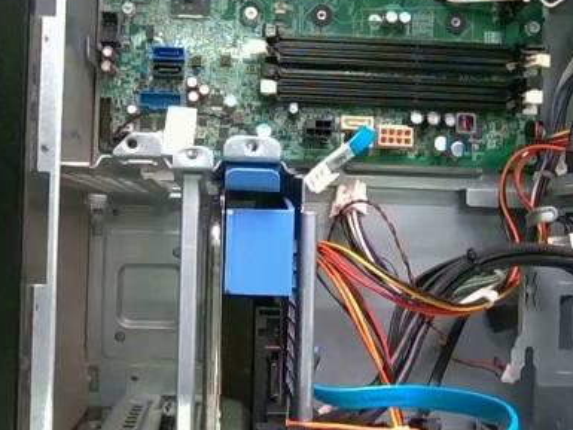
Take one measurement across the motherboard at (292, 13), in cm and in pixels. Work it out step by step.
Actual size ≈ 24.4 cm
Opposite edges: (101, 13), (542, 13)
Size in the image = 542 - 101 = 441 px
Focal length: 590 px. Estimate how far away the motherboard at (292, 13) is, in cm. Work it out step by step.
Depth = focal length × actual size / size in the image = 590 × 24.4 / 441 = 32.6 cm
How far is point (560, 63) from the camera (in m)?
0.339
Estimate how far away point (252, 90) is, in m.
0.321
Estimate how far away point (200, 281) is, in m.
0.187
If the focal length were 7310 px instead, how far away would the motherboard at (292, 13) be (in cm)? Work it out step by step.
Depth = focal length × actual size / size in the image = 7310 × 24.4 / 441 = 404.5 cm
